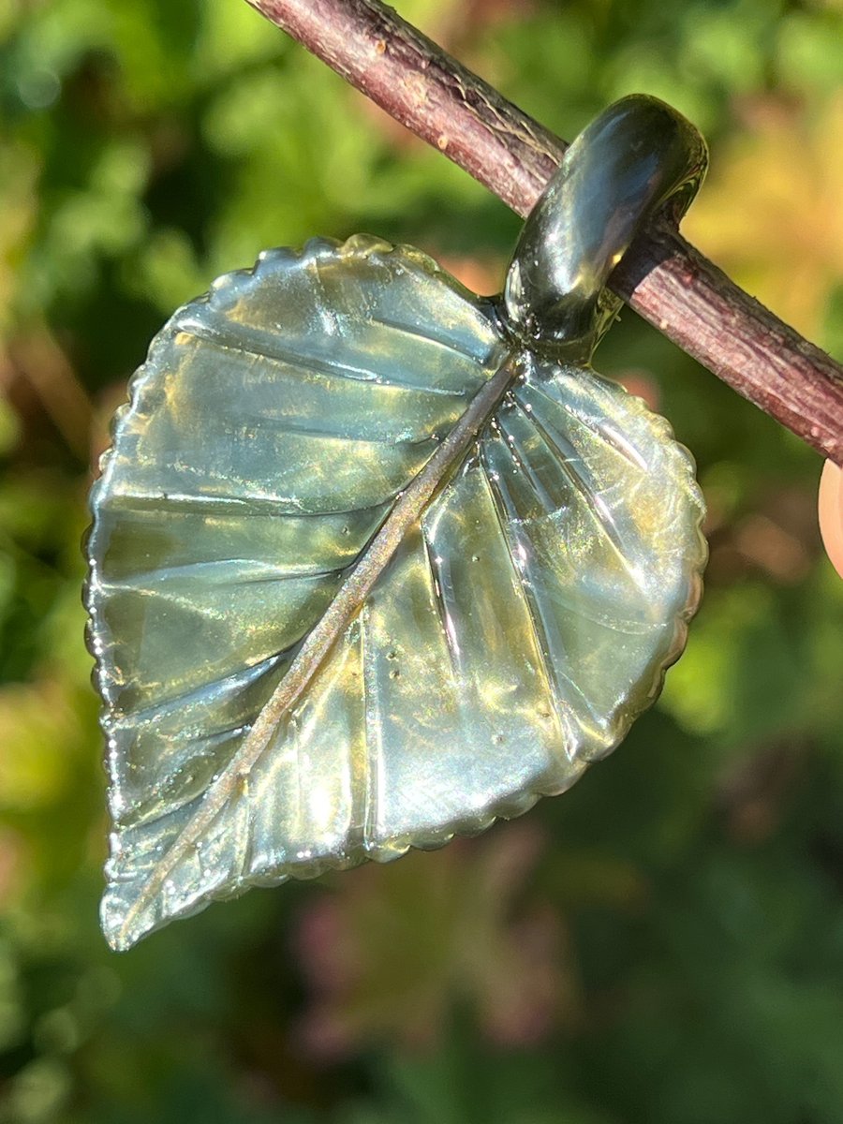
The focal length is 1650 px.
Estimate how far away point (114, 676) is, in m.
0.097
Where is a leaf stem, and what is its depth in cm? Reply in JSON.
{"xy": [326, 630], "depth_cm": 9.7}
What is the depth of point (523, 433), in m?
0.096
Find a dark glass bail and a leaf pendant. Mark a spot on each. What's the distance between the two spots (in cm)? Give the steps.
Dark glass bail: pixel (598, 220), depth ~ 8.7 cm
Leaf pendant: pixel (383, 549), depth ~ 9.7 cm
Difference in the image plane ~ 2.1 cm
Depth difference = 9.7 - 8.7 = 1.0 cm
Distance = sqrt(difference in the image plane**2 + depth difference**2) = sqrt(2.1**2 + 1.0**2) = 2.3 cm
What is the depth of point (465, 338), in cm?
9.6
